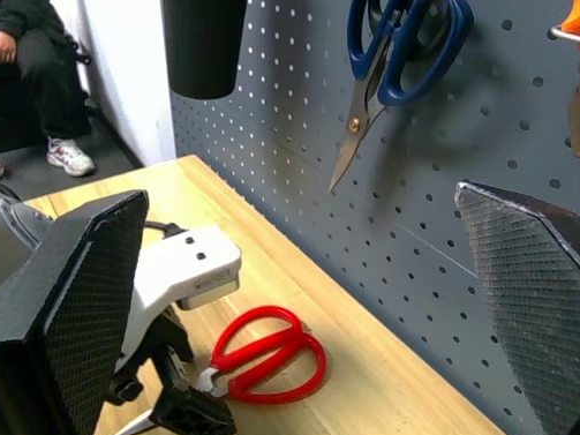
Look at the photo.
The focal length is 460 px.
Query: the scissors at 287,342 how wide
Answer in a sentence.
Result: The width of the scissors at 287,342 is 9.5 centimetres.
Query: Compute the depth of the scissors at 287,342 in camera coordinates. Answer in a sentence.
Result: The estimated depth of the scissors at 287,342 from the camera is 38.8 centimetres.
